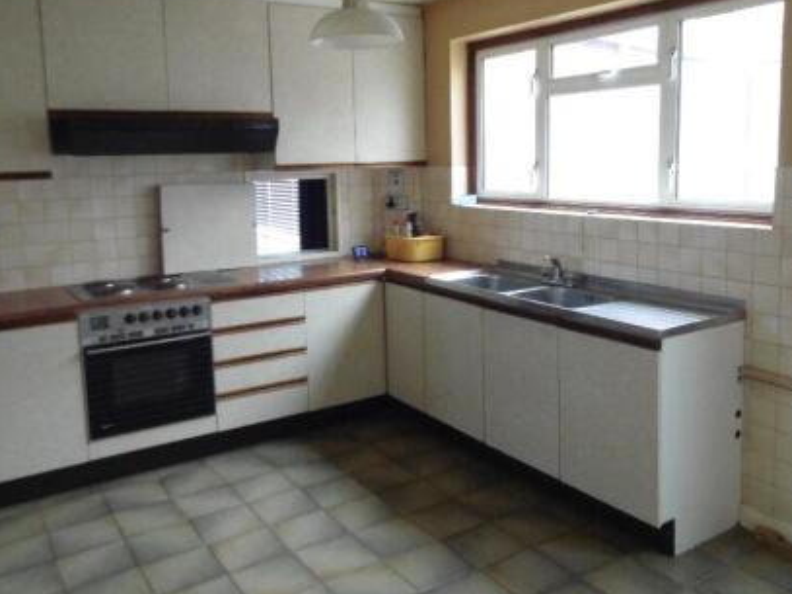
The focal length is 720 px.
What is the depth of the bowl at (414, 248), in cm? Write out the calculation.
Edge pixels: (384, 248), (444, 248)
Actual size ~ 37.6 cm
Size in pixels = 444 - 384 = 60 px
Distance from the camera = focal length * actual size / size in pixels = 720 * 37.6 / 60 = 451.2 cm
